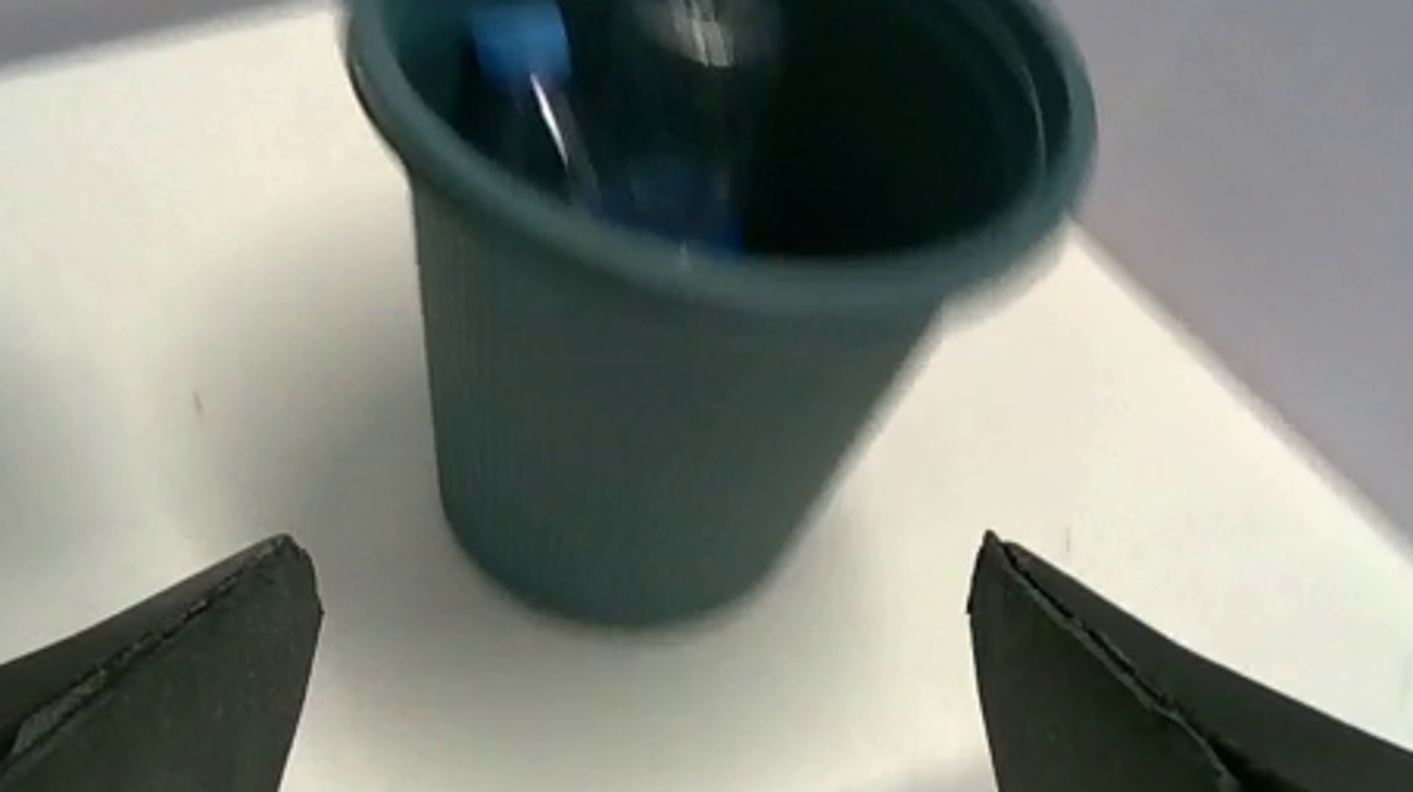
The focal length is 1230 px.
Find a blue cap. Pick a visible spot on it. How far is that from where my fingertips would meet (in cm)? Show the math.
Where the fingertips would meet: at (641, 569), depth ≈ 14.9 cm
Blue cap: at (522, 32), depth ≈ 42.5 cm
Ahead = object depth - fingertip depth = 42.5 - 14.9 = 27.6 cm
Right of the fingertips ≈ -5.3 cm
Down from the fingertips ≈ -15.6 cm
Total distance = √(ahead² + right² + down²) = √(27.6² + (-5.3)² + (-15.6)²) = 32.1 cm
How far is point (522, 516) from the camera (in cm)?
45.7
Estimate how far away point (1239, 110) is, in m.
0.625
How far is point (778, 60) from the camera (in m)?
0.480
